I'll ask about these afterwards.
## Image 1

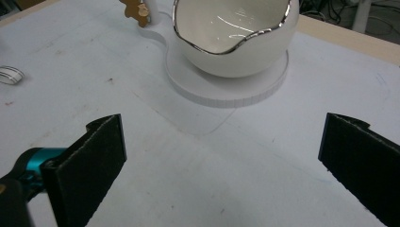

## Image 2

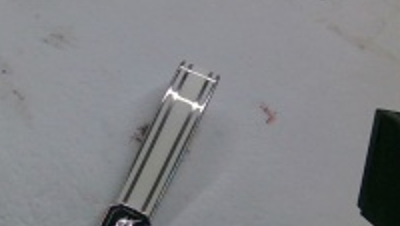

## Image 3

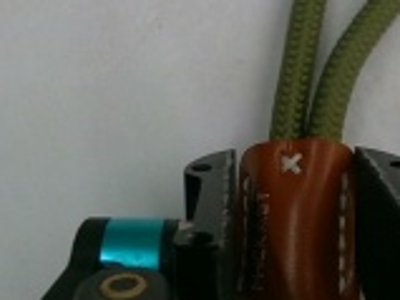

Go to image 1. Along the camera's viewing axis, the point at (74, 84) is 0.283 m out.
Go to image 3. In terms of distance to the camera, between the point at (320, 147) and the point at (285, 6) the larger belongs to the point at (285, 6).
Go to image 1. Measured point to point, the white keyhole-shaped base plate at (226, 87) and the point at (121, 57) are 0.175 m apart.
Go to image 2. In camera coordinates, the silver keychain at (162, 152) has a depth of 0.172 m.
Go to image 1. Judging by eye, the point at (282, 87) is 0.253 m from the camera.
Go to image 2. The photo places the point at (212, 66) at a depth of 0.227 m.
